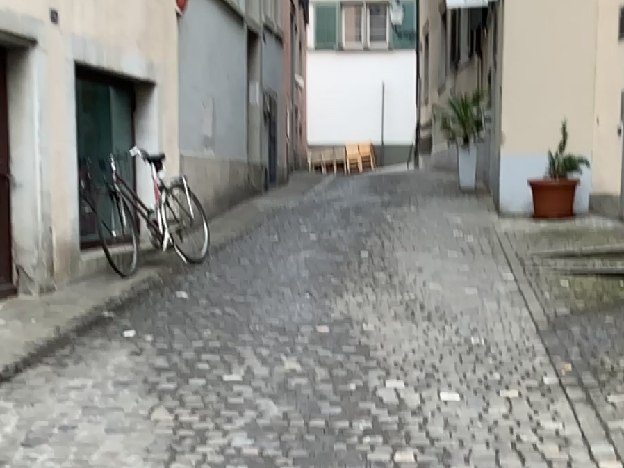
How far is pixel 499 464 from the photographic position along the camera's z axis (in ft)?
13.8

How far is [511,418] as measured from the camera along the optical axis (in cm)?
483

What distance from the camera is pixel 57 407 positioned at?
498 centimetres

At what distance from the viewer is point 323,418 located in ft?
15.8
